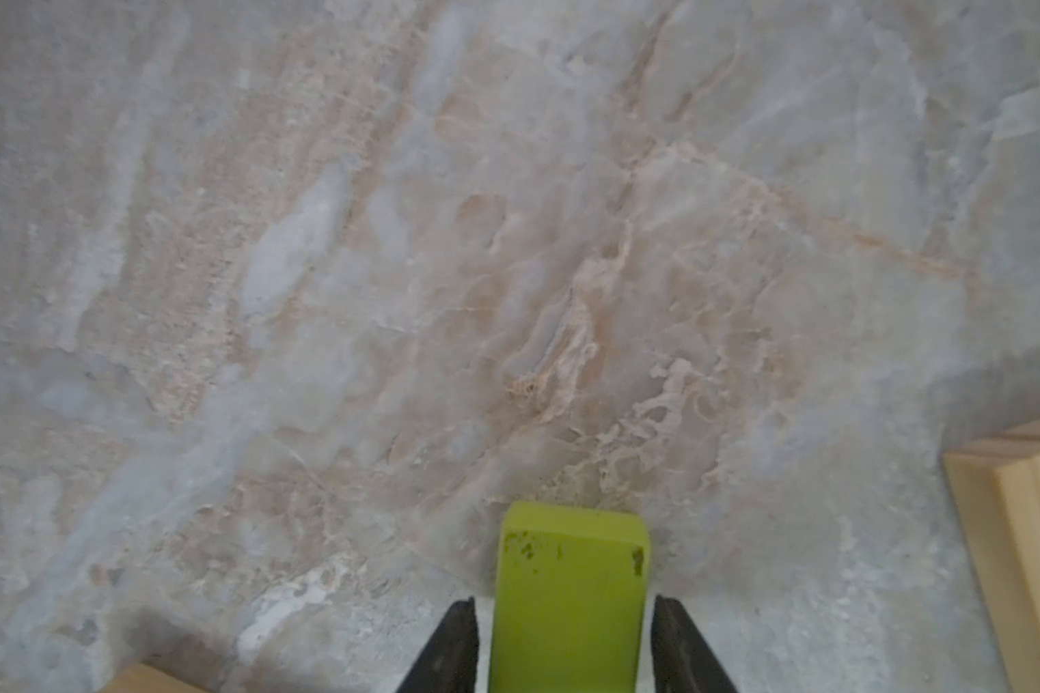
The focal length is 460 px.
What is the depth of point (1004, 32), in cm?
9.9
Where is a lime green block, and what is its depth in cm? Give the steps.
Position in the image: (576, 556)
Edge pixels: (494, 621), (640, 635)
Size in pixels = √((640 - 494)² + (635 - 621)²) = 147 px
Actual size ≈ 2.9 cm
Distance = focal length · actual size / size in pixels = 460 · 2.9 / 147 = 9.1 cm
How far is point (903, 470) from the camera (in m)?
0.103
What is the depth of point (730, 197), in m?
0.103
